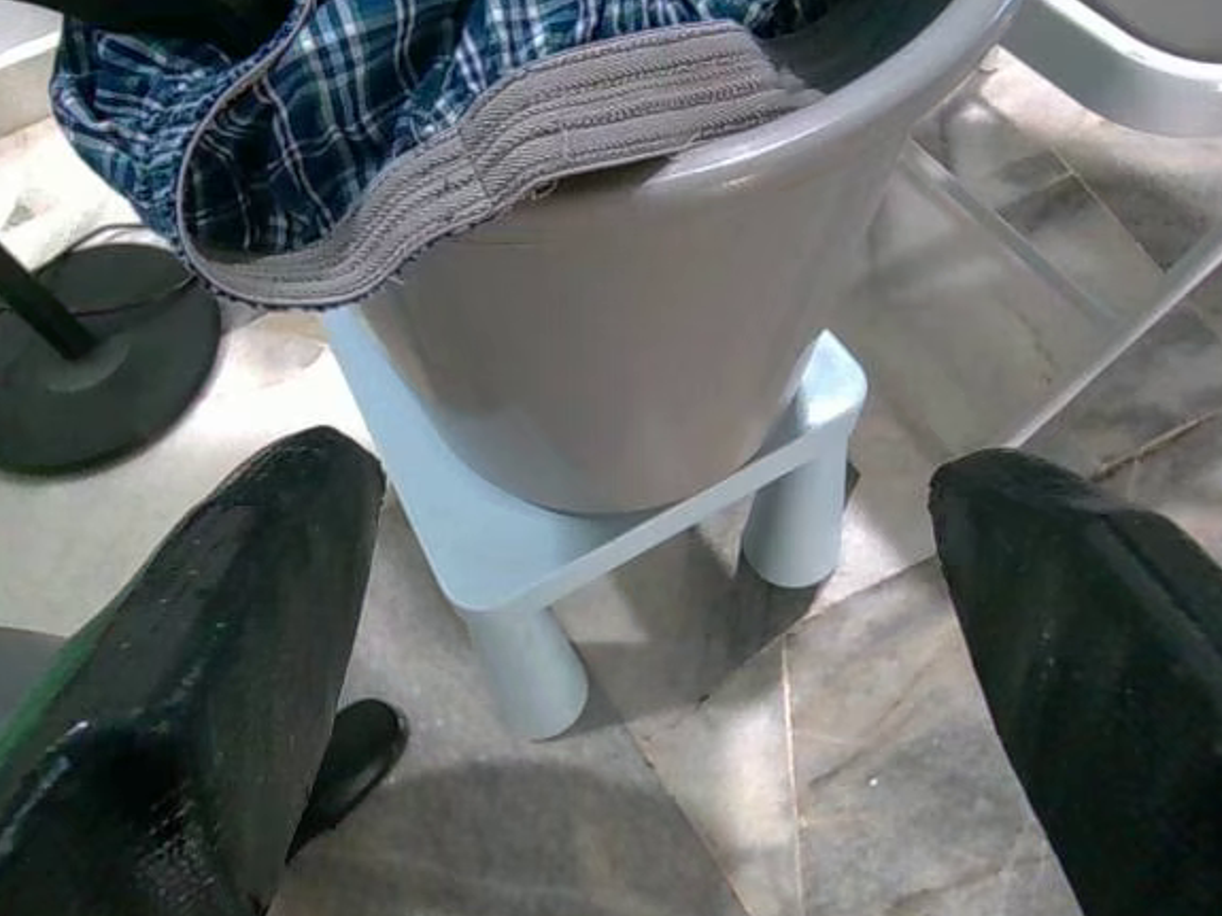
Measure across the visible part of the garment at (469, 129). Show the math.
Physical span ≈ 18.5 cm
Endpoints: (64, 129), (740, 129)
Apparent span = 740 - 64 = 676 px
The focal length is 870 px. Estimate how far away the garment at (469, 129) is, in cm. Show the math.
Depth = focal length * physical span / apparent span = 870 * 18.5 / 676 = 23.8 cm
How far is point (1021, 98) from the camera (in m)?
1.018
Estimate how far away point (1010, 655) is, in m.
0.085
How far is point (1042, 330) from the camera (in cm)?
87.6
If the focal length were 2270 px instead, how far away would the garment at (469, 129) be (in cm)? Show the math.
Depth = focal length * physical span / apparent span = 2270 * 18.5 / 676 = 62.1 cm
